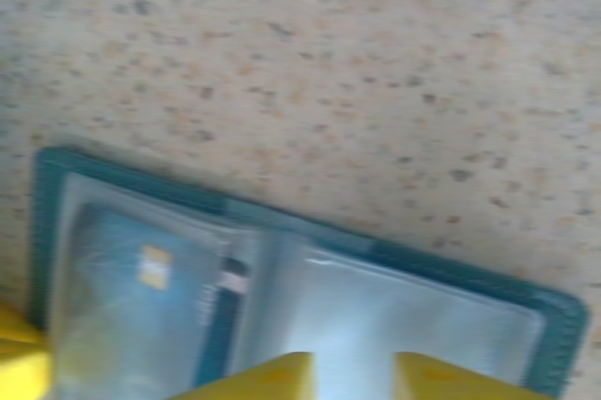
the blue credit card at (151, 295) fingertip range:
6.2 cm
